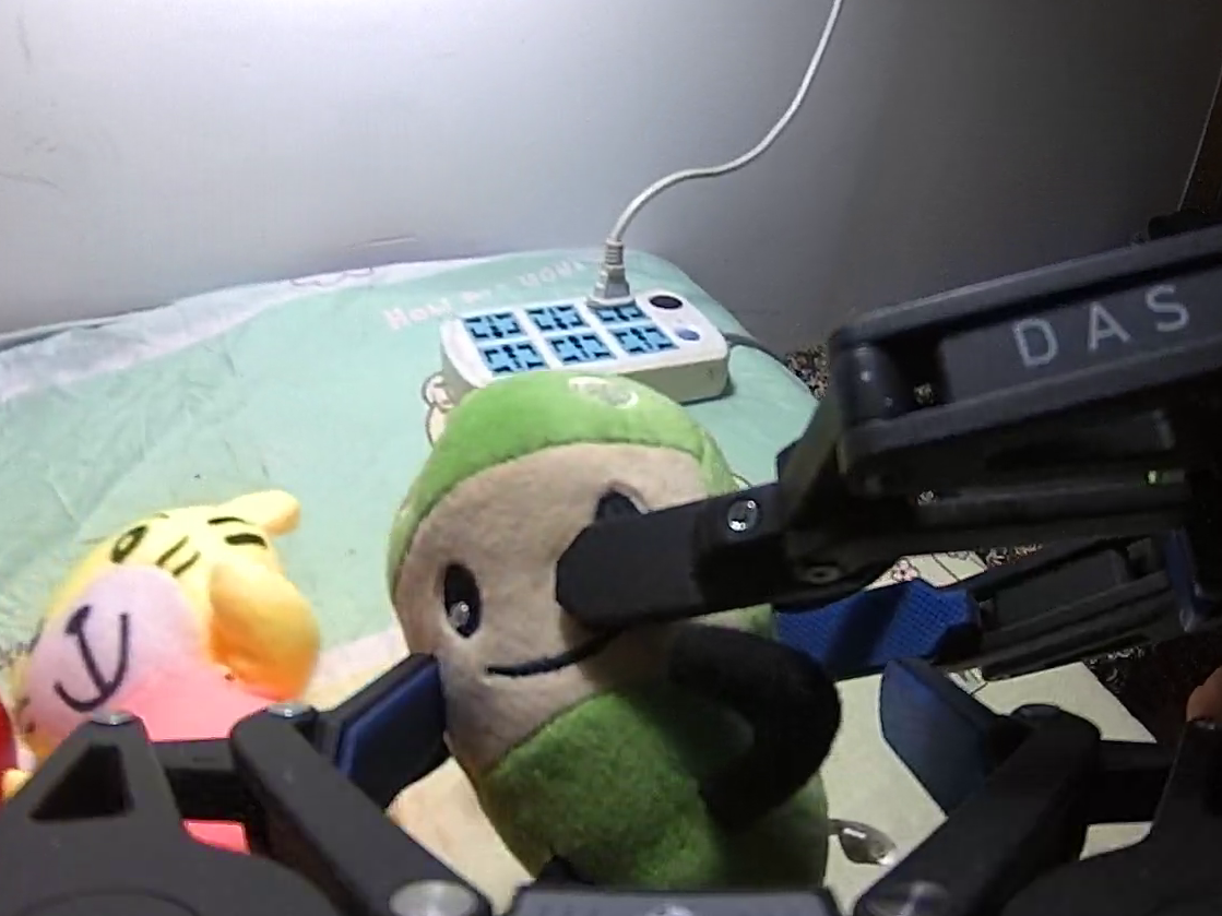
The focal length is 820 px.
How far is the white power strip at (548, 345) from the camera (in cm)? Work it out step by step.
Actual size ≈ 17.0 cm
Edges: (441, 345), (727, 346)
Apparent size = sqrt((727 - 441)^2 + (346 - 345)^2) = 286 px
Distance = focal length * actual size / apparent size = 820 * 17.0 / 286 = 48.7 cm
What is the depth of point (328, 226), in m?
0.537
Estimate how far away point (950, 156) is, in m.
0.789
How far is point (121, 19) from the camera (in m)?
0.371
